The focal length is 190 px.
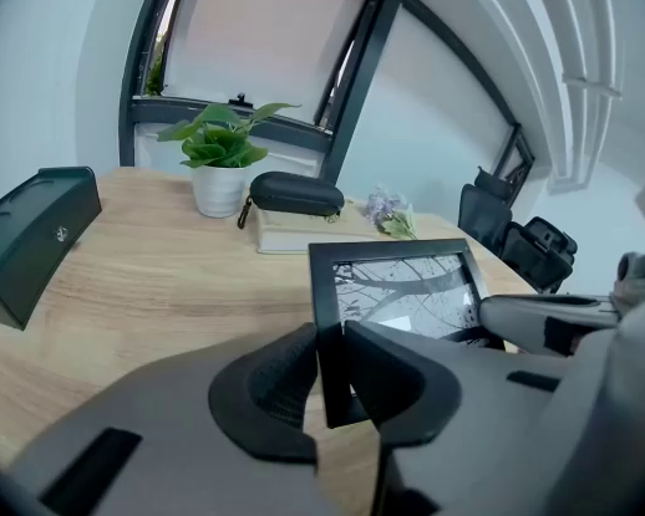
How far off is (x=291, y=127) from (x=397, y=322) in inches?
32.22

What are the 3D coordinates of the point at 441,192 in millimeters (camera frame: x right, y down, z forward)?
(952, -511, 1282)

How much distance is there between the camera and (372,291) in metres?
0.133

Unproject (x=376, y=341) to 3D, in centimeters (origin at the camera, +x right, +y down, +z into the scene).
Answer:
(2.6, 4.1, 8.6)

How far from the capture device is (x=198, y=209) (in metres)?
0.305

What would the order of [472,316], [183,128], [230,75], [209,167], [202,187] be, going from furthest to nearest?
[230,75] > [202,187] > [209,167] > [183,128] > [472,316]

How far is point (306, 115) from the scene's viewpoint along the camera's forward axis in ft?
2.543

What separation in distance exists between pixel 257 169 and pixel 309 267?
0.824 m

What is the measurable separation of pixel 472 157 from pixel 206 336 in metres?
1.891

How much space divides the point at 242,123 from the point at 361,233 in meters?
0.264

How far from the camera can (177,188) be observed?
13.60 inches

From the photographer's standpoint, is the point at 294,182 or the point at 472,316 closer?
the point at 472,316

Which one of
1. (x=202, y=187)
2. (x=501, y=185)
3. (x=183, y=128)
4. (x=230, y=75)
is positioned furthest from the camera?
(x=501, y=185)

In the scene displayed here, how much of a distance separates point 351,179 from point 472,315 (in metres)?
1.007

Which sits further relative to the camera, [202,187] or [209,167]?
[202,187]

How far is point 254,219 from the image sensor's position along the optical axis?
33.9 cm

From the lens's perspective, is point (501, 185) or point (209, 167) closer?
point (209, 167)

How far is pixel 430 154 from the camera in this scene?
1.031 meters

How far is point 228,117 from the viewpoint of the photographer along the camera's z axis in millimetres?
199

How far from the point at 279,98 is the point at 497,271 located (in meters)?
1.164

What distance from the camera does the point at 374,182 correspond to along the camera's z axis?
1053mm

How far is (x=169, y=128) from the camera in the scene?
218 millimetres

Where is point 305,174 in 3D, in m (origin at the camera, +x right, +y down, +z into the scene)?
(-0.085, -0.410, 0.866)
